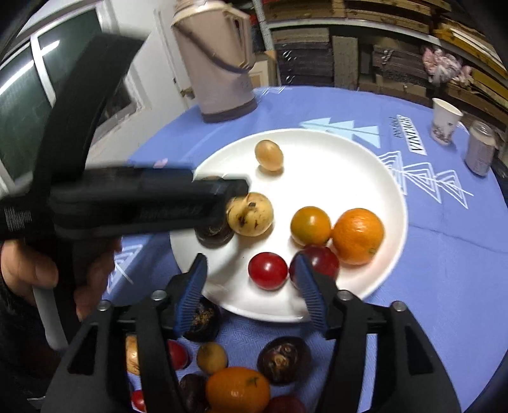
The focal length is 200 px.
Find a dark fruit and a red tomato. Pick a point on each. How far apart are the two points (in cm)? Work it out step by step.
Dark fruit: at (284, 359), depth ≈ 10.8 cm
Red tomato: at (267, 267), depth ≈ 14.8 cm
Gap in the image plane ≈ 6.3 cm
Depth gap = 14.8 - 10.8 = 4.0 cm
Total distance = √(gap in the image plane² + depth gap²) = √(6.3² + 4.0²) = 7.5 cm
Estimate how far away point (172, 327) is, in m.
0.06
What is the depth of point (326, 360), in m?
0.11
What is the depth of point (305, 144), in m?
0.27
